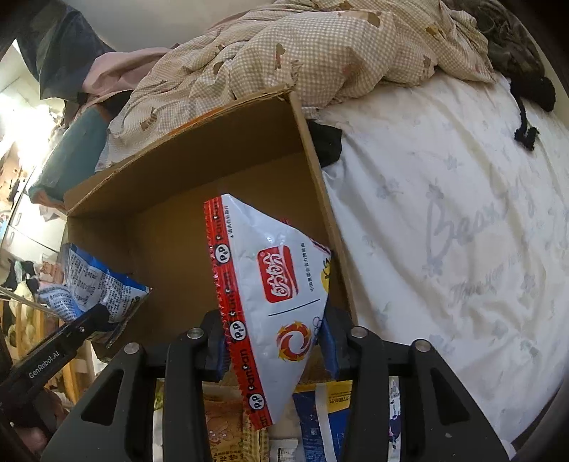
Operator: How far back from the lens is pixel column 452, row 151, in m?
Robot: Approximately 0.204 metres.
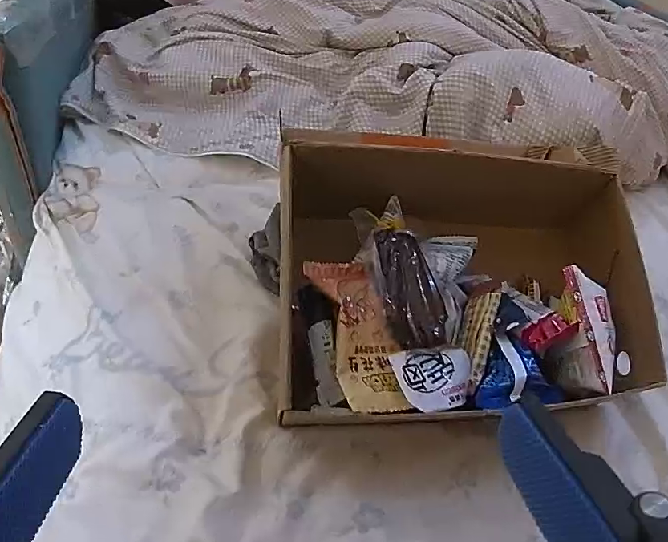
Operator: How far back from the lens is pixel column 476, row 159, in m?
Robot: Approximately 0.350 metres.
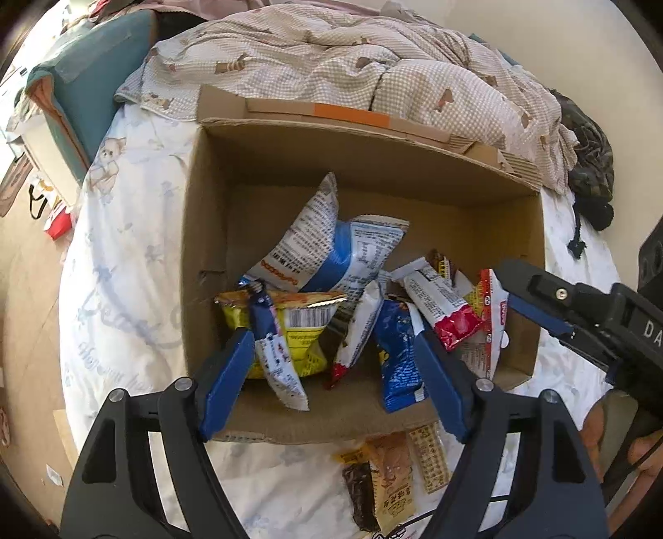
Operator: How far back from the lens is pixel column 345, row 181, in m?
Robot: Approximately 0.208 metres.
